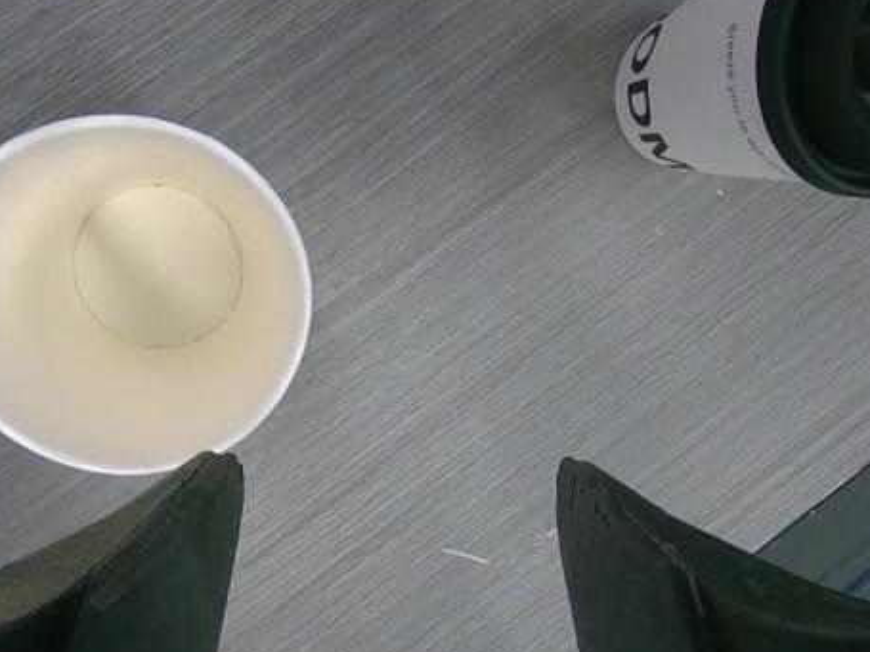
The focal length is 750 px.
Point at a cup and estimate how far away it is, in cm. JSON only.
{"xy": [119, 304], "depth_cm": 28.0}
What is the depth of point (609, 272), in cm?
33.1
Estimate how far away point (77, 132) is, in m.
0.174
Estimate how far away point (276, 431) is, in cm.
30.9
